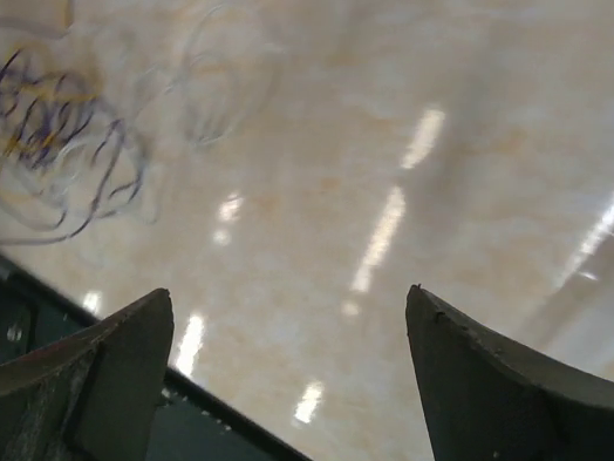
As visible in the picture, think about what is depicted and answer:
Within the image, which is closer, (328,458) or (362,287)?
(362,287)

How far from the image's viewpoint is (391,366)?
0.32 m

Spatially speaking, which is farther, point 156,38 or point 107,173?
point 107,173

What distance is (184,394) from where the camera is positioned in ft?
1.31

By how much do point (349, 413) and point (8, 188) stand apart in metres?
0.38

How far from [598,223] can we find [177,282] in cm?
29.7

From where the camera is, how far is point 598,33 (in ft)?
0.76

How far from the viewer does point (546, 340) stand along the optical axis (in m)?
0.27

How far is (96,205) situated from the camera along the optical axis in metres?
0.39

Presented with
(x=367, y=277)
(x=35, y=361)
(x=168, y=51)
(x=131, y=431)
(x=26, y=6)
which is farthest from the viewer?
(x=26, y=6)

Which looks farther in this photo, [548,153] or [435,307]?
[548,153]

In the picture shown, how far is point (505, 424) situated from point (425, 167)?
0.21 metres

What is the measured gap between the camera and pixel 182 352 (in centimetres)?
39.0

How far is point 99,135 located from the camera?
1.233ft

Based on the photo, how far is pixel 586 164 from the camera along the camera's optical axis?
0.807ft

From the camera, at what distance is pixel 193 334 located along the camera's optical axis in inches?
14.98

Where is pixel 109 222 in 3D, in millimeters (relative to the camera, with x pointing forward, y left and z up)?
(392, 170, 7)

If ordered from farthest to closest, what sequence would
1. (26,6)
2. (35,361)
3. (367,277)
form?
(26,6)
(367,277)
(35,361)

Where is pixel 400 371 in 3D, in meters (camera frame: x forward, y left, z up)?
(0.314, -0.064, -0.097)

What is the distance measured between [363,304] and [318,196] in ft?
0.26

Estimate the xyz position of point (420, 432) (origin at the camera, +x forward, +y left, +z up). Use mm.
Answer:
(318, -79, -141)

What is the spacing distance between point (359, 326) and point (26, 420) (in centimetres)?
26.8

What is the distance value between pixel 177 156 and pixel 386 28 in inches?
6.95
